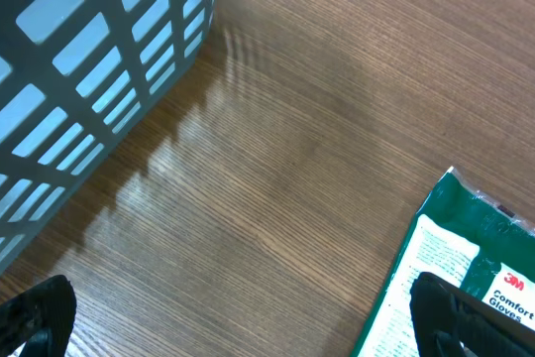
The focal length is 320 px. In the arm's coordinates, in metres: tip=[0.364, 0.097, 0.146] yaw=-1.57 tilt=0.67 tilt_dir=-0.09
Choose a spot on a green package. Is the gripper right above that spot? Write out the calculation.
Green package: pixel (473, 243)
Going straight down, the gripper lands at: (228, 265)
Error right in the picture ≈ 0.196 m
Error up in the picture ≈ 0.019 m
Picture right, in the arm's axes = (cos(yaw), sin(yaw)) = (cos(-1.57), sin(-1.57)) = (0.001, -1.000)
Picture up, in the arm's axes = (-sin(yaw), cos(yaw)) = (1.000, 0.001)
Move = error right × picture right + error up × picture up = 0.196 × (0.001, -1.000) + 0.019 × (1.000, 0.001) = (0.019, -0.196) m
Target = tip + move = (0.364, 0.097) + (0.019, -0.196) = (0.383, -0.099) m
Length of the move = √(0.019² + (-0.196)²) = 0.197 m
Lined up (within 0.02 m)? 0.197 ≥ 0.02, so no
